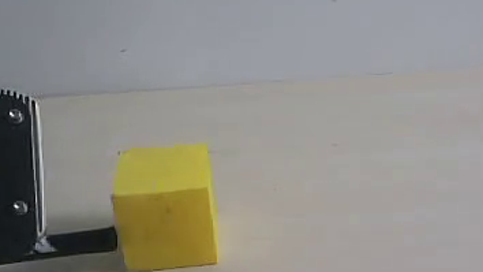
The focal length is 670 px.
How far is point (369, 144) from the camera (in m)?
0.555
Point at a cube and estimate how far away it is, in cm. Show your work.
Position in the image: (164, 190)
Edges: (158, 148), (170, 267)
Span in pixels = √((170 - 158)² + (267 - 148)²) = 120 px
Physical span ≈ 7.7 cm
Distance = focal length · physical span / span in pixels = 670 · 7.7 / 120 = 43.0 cm
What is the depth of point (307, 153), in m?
0.548
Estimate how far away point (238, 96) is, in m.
0.654
